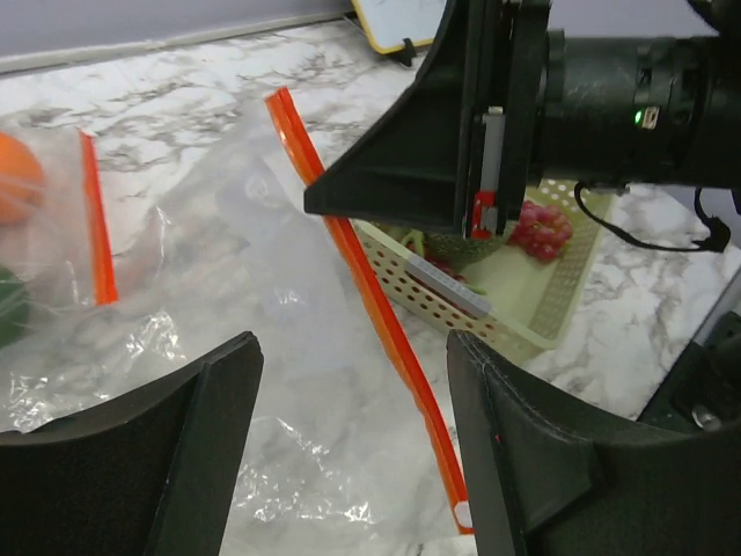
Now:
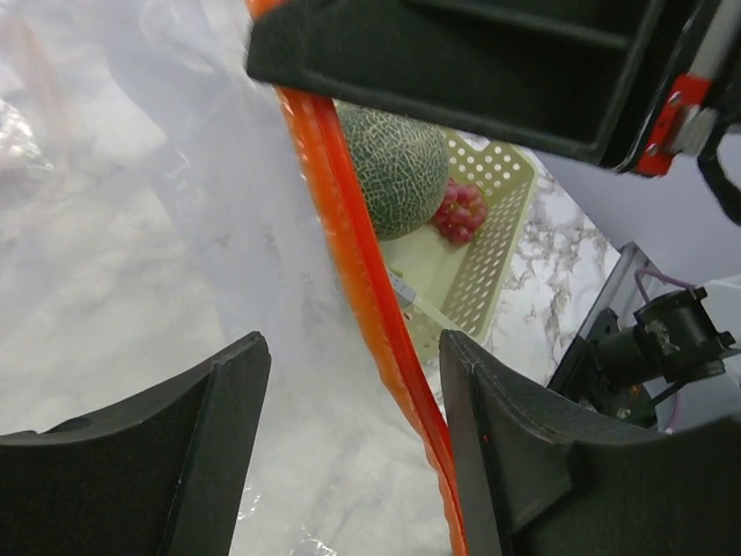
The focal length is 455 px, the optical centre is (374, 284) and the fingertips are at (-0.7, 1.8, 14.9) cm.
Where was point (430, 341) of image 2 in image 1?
[515, 347]
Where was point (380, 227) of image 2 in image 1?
[460, 253]
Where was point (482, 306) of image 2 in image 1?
[560, 315]
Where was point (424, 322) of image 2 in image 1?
[505, 331]
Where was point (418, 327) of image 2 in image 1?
[501, 335]
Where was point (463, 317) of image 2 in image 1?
[545, 327]
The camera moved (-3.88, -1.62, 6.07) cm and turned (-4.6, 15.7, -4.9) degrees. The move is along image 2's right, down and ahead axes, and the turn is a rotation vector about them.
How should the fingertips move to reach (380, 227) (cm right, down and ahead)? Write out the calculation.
In image 1: (460, 253)
Lens distortion: small
With the camera's turn undone = (460, 253) rotated by (4.6, -15.7, 4.9) degrees = (338, 219)
Parallax in x = 338 - 380 = -42 px
Pixels from centre = 338 - 374 = -36 px
Depth = (focal length * move right - pixels from centre * move ahead) / parallax = (455 * (-3.88) - (-36) * 6.07) / (-42) = (-1765.4 - (-218.52)) / (-42) = -1546.88 / (-42) = 36.8 cm
Right of the camera = (x - centre x) * depth / focal length = (380 - 374) * 36.8 / 455 = 0.5 cm
Down from the camera = (y - centre y) * depth / focal length = (227 - 284) * 36.8 / 455 = -4.6 cm
Offset = (right, down, depth) - fingertips = (0.5, -4.6, 36.8) - (-0.7, 1.8, 14.9) = (1.2, -6.4, 21.9) cm
Between the fingers? no
